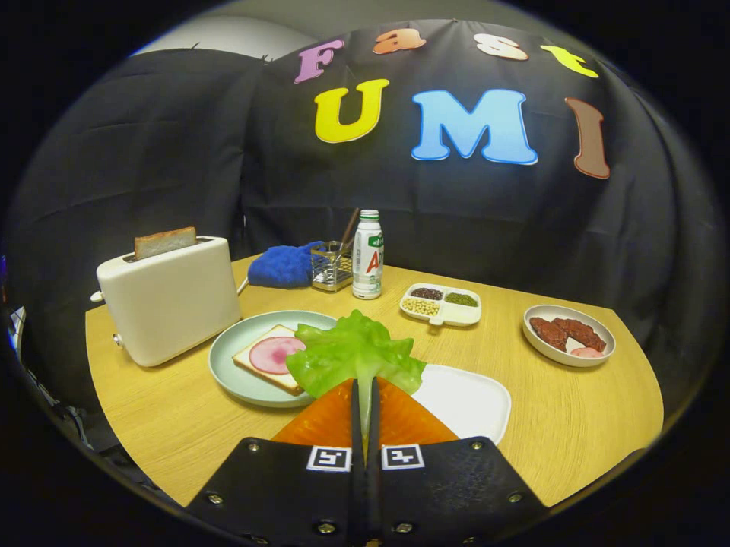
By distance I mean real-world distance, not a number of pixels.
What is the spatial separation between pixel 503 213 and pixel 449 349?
1.402 feet

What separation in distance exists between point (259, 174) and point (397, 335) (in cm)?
93.9

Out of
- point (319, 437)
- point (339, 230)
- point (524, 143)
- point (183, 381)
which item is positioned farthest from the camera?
point (339, 230)

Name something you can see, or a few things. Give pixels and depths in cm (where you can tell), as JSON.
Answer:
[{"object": "white tray", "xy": [474, 403], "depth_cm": 22.5}, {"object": "round plate", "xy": [239, 376], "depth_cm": 25.2}, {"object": "leafy greens", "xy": [353, 353]}, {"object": "toaster", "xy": [169, 304], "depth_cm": 25.9}]

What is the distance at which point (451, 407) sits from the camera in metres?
0.22

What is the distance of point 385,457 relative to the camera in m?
0.06

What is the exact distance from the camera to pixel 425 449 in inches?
2.42

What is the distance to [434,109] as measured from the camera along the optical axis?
52.9 centimetres

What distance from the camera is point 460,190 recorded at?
575 millimetres

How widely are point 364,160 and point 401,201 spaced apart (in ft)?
0.64

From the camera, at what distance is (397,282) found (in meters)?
0.61

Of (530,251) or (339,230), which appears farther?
(339,230)

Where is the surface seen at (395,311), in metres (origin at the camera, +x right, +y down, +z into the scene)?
(0.058, 0.081, 0.462)

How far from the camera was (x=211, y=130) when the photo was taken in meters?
0.76

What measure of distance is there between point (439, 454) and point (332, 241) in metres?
0.56

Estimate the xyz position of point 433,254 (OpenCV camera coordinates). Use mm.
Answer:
(187, -60, 667)

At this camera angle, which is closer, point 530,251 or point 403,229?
point 530,251

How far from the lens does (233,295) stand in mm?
367
